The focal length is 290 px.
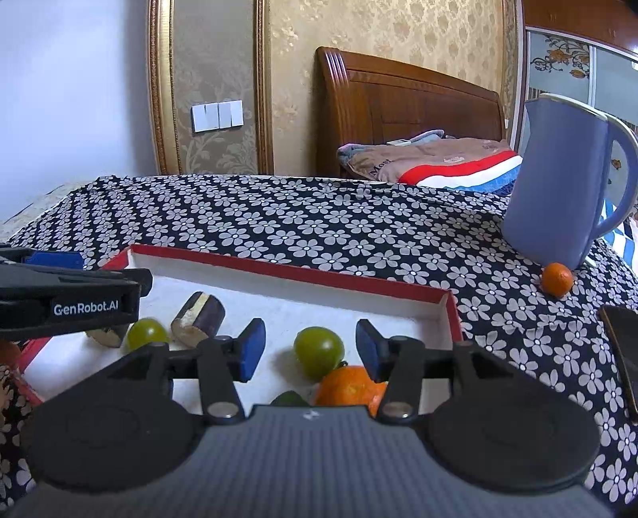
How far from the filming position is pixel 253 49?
33.04 inches

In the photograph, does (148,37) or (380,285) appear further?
(148,37)

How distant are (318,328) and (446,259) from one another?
213 mm

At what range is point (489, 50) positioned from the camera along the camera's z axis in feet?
5.349

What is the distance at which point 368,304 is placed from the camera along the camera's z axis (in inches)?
9.71

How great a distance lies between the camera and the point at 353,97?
3.558 feet

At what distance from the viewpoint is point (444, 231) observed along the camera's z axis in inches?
15.43

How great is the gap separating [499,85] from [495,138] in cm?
59.0

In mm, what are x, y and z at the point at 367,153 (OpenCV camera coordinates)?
(206, -357, 1025)

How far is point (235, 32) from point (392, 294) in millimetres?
991

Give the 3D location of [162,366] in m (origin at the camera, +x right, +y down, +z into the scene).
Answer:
(-0.041, 0.032, 0.072)

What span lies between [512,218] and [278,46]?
998 millimetres

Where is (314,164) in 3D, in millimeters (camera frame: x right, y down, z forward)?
(17, -376, 1245)

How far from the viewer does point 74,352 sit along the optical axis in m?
0.194

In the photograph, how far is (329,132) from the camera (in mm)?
1118

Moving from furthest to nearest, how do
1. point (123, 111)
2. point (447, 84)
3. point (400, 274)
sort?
1. point (447, 84)
2. point (123, 111)
3. point (400, 274)

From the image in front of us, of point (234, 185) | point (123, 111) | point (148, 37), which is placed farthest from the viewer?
point (123, 111)

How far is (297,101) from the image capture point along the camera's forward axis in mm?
1064

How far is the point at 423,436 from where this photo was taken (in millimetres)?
48

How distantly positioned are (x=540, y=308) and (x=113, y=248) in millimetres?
532

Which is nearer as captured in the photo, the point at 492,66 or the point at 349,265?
the point at 349,265

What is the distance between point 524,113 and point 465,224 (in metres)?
3.265

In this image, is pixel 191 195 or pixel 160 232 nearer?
pixel 160 232
